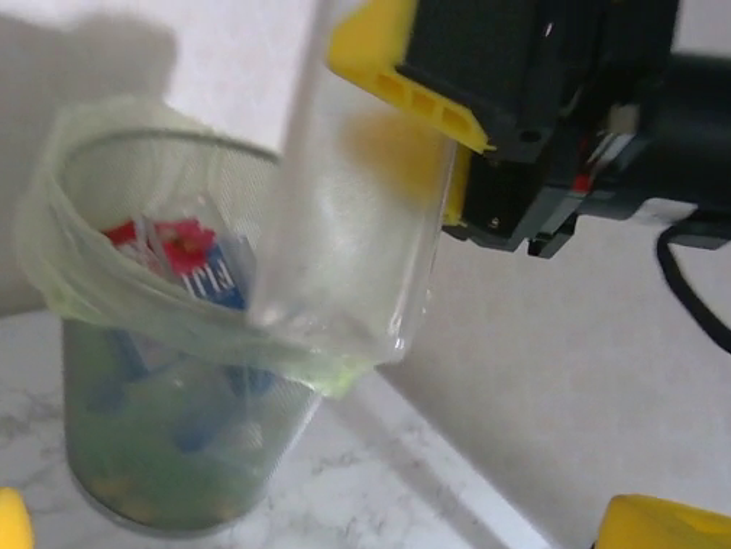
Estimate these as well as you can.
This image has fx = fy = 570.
**Question:** Where is the bottle near (353, 190) vertically relative to where my hand is pointing, in the wrist camera image? Use a full sentence.
**Answer:** In tool coordinates, the vertical delta from the gripper's pointing axis to the bottle near (353, 190) is 0.8 in up.

